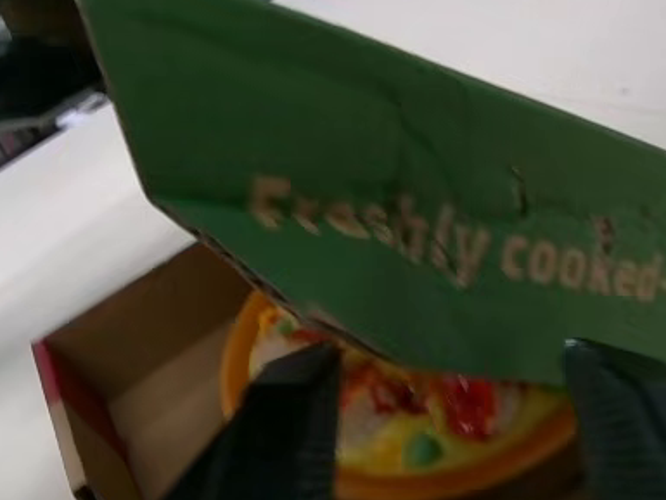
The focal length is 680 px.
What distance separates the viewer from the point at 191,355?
316 millimetres

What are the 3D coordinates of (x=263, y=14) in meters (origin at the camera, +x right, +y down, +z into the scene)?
(-0.007, -0.026, 0.078)

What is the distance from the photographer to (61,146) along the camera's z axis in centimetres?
67.9

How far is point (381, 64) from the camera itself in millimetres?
86

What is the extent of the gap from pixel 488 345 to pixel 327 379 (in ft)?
0.125

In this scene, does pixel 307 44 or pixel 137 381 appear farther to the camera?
pixel 137 381

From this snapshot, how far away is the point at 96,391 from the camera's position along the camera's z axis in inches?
12.20

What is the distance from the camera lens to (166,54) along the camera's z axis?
0.247 ft

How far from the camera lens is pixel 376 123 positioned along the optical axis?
3.58 inches

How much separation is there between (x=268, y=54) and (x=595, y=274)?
0.235 feet

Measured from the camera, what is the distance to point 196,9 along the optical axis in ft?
0.245

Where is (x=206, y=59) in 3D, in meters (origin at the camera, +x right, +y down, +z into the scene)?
(-0.014, -0.021, 0.077)

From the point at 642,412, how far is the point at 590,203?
0.053 metres

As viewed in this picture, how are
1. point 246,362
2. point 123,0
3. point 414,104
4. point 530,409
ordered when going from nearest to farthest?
point 123,0 → point 414,104 → point 530,409 → point 246,362

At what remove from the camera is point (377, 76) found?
0.087 m

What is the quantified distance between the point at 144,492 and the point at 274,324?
0.086 metres

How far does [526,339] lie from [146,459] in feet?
0.685

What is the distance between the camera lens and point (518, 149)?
0.104 metres

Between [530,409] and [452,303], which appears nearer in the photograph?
[452,303]

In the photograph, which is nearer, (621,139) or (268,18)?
(268,18)

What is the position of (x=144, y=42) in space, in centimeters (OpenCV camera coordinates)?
(-1.9, -2.1, 7.4)

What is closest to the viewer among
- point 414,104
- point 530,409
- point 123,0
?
point 123,0
